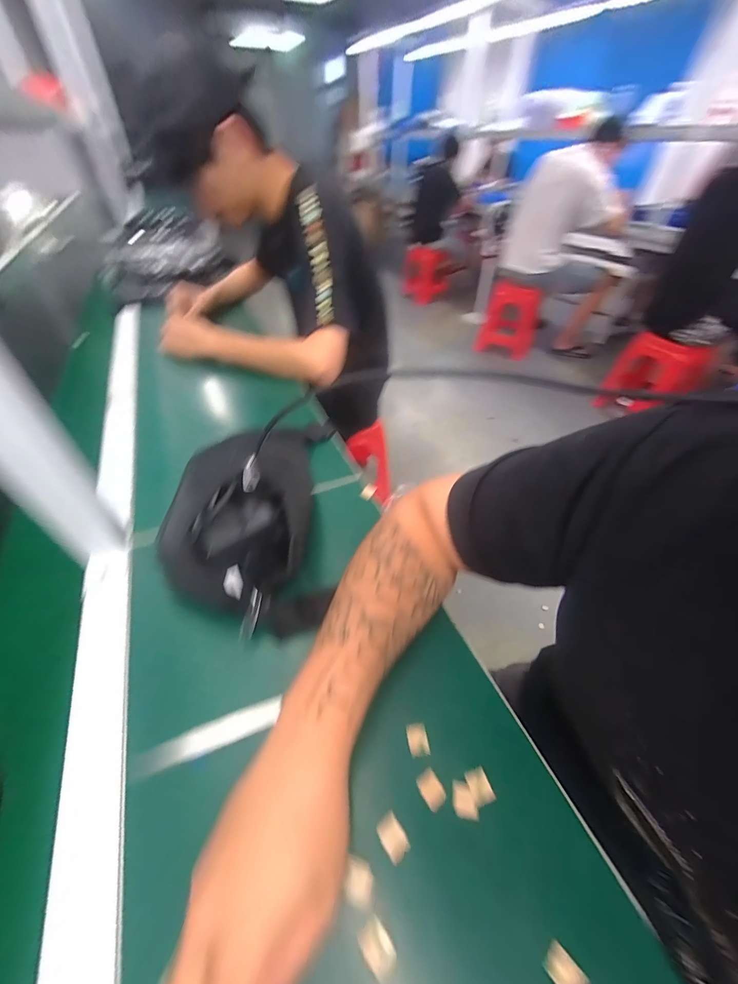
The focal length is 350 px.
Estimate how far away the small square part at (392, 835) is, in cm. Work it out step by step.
Edges: (380, 820), (403, 858)
Physical span ≈ 3.1 cm
Span in the image = √((403 - 380)² + (858 - 820)²) = 44 px
Distance = focal length · physical span / span in the image = 350 · 3.1 / 44 = 24.7 cm
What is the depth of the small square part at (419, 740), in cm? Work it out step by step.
Edges: (414, 723), (420, 757)
Physical span ≈ 2.8 cm
Span in the image = √((420 - 414)² + (757 - 723)²) = 35 px
Distance = focal length · physical span / span in the image = 350 · 2.8 / 35 = 28.0 cm
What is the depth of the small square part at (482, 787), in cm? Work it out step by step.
Edges: (471, 769), (488, 804)
Physical span ≈ 3.0 cm
Span in the image = √((488 - 471)² + (804 - 769)²) = 39 px
Distance = focal length · physical span / span in the image = 350 · 3.0 / 39 = 26.9 cm
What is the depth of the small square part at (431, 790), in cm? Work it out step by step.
Edges: (421, 774), (441, 806)
Physical span ≈ 2.9 cm
Span in the image = √((441 - 421)² + (806 - 774)²) = 38 px
Distance = focal length · physical span / span in the image = 350 · 2.9 / 38 = 26.7 cm
